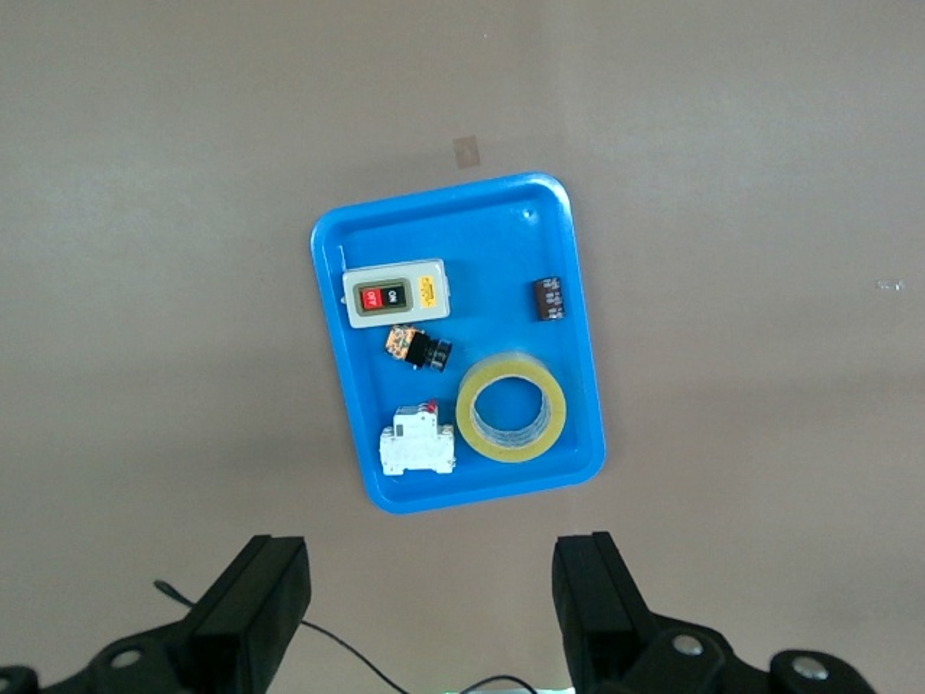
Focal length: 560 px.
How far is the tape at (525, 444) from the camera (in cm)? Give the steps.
Physical size ≈ 11.6 cm
Opposite edges: (470, 369), (549, 447)
Size in pixels = √((549 − 470)² + (447 − 369)²) = 111 px
Depth = focal length × physical size ÷ size in pixels = 560 × 11.6 ÷ 111 = 58.5 cm
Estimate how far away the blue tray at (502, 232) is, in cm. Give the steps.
Physical size ≈ 33.0 cm
Opposite edges: (433, 192), (491, 497)
Size in pixels = √((491 − 433)² + (497 − 192)²) = 310 px
Depth = focal length × physical size ÷ size in pixels = 560 × 33.0 ÷ 310 = 59.6 cm
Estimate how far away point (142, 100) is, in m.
0.56
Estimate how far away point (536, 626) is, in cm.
67.9
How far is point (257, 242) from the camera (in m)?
0.59
